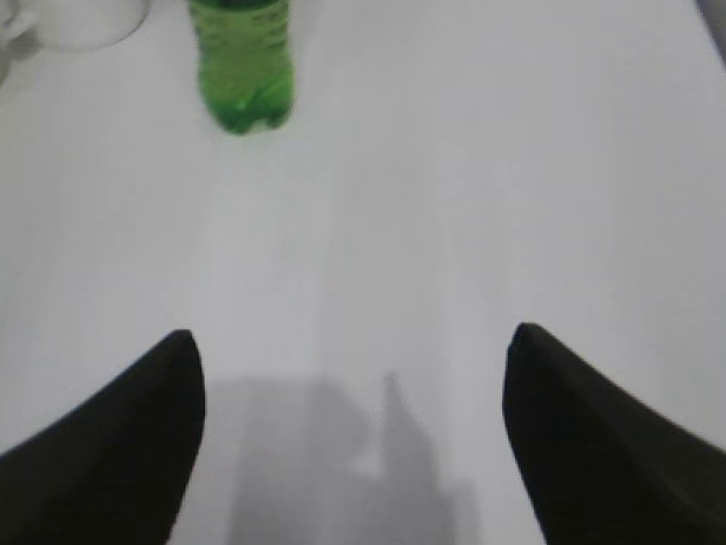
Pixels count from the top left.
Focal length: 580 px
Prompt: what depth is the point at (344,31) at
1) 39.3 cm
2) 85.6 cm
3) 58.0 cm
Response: 1

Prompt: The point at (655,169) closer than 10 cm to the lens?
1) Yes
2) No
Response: 2

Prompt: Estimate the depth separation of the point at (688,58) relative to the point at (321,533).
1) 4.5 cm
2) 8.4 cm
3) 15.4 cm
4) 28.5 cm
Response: 3

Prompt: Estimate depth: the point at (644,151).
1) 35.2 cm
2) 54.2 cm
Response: 1

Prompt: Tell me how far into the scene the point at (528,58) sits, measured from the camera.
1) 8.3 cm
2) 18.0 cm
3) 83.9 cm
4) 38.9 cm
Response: 4

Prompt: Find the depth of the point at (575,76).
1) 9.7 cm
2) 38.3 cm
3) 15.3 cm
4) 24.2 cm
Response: 2

